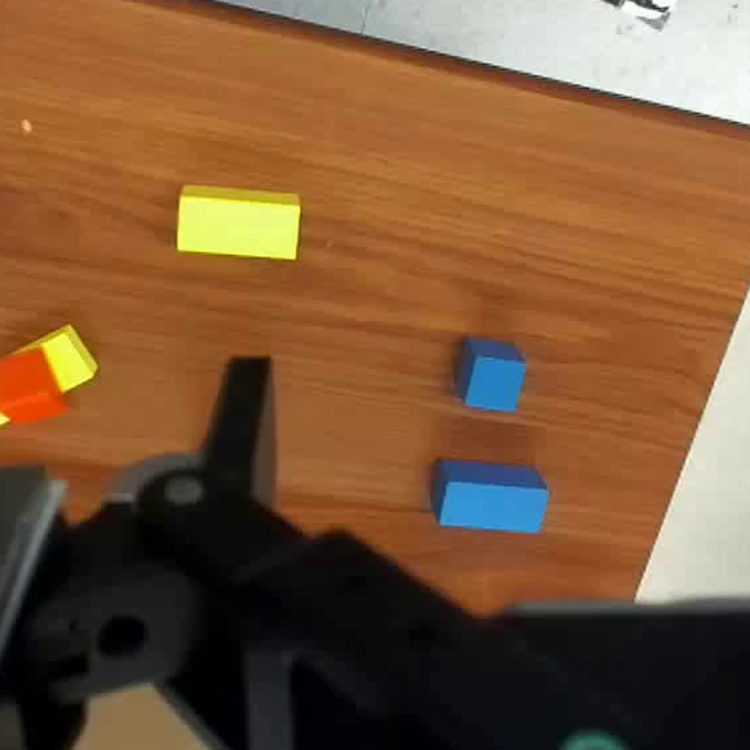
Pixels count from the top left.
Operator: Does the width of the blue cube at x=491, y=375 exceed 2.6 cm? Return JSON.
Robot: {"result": true}
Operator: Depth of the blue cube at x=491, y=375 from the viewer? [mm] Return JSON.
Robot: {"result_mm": 516}
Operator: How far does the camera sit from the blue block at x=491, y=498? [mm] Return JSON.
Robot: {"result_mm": 539}
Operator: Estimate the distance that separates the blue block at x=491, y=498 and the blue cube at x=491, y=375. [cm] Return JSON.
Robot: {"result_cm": 7.4}
